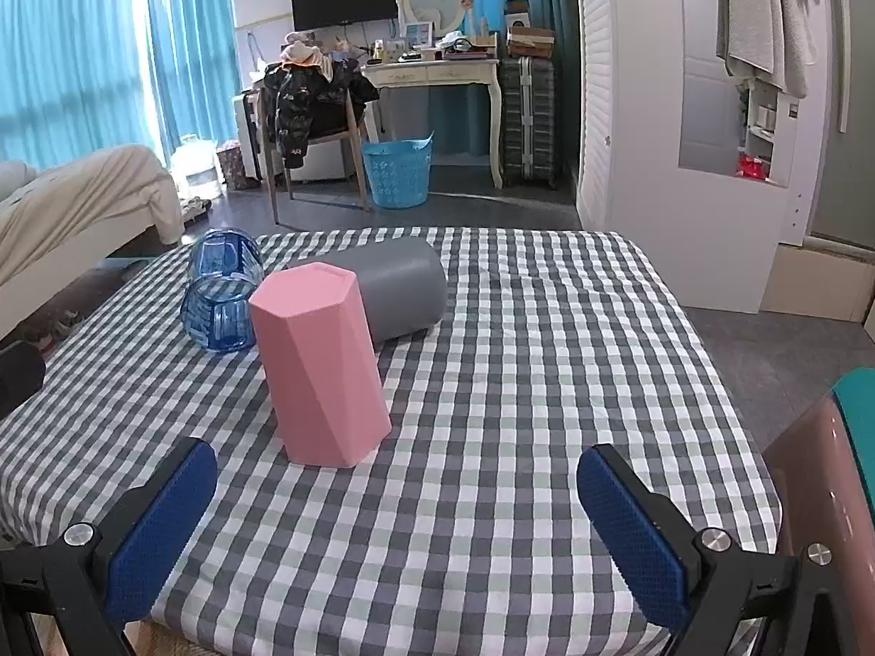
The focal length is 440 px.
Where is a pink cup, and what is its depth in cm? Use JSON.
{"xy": [321, 367], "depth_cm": 19.6}
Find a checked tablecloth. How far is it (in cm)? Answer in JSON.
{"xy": [541, 409], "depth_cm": 24.9}
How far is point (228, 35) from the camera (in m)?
2.645
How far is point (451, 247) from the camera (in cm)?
43.7
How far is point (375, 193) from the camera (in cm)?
210.8
